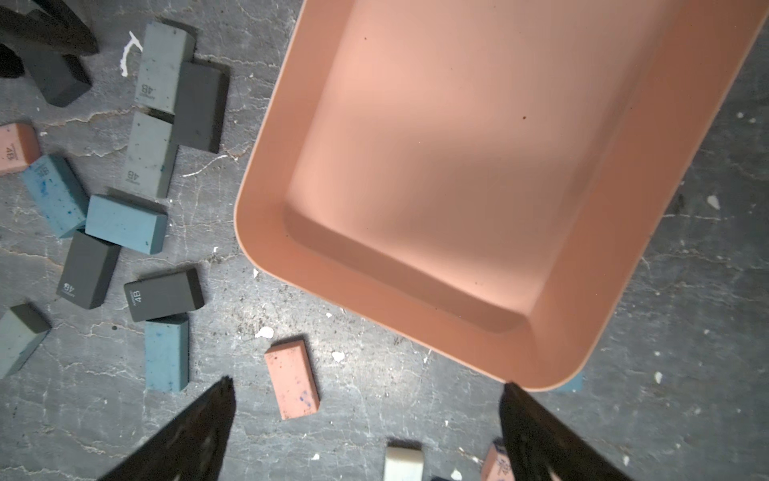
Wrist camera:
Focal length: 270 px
Along the viewing direction, how far away is the dark grey eraser at <58, 81>? A rough figure will do.
roughly 6 inches

i need the depth for the pink eraser at <292, 385>
A rough figure will do.
roughly 7 inches

Would the pink eraser at <292, 385> go between two walls 0.6 inches apart? Answer yes or no.
no

